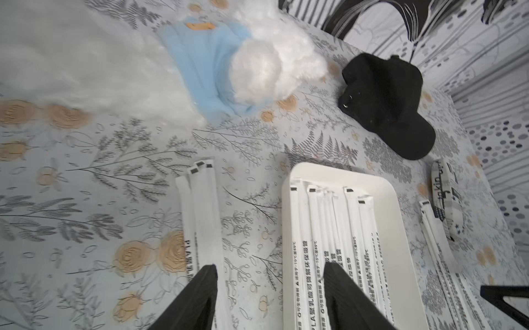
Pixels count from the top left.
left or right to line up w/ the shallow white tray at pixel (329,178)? The shallow white tray is positioned to the gripper's right.
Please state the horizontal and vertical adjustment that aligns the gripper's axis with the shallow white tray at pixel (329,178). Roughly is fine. To line the gripper up with the shallow white tray at pixel (329,178) in its own frame, it should move 9 cm right and 5 cm down.
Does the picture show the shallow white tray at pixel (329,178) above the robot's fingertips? Yes.
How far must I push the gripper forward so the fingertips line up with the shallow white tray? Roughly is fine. Moving straight along its axis, the tool tip reaches the level of the shallow white tray after 18 cm.
